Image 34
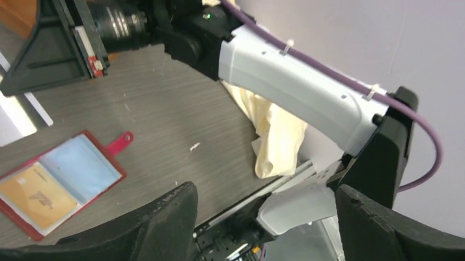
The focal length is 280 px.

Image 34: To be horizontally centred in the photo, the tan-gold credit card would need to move right.
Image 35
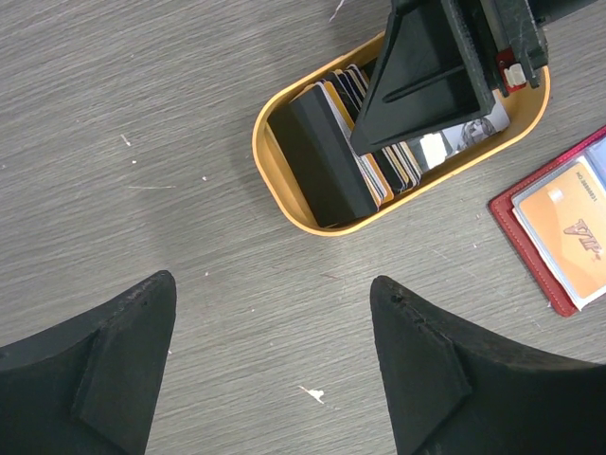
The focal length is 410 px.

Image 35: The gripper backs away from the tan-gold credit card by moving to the left.
